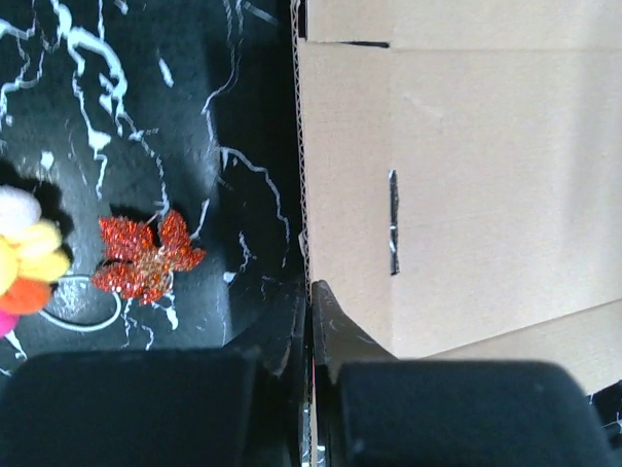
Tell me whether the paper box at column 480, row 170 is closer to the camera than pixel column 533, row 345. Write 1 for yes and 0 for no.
1
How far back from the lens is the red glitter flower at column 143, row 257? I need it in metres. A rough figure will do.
0.17 metres
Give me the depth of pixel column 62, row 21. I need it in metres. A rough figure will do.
0.15 metres
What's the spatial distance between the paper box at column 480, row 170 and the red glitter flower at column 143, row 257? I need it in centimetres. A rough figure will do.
19 centimetres
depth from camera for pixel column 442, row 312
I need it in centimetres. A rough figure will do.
25 centimetres
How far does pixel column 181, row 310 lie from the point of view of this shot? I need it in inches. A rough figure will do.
8 inches
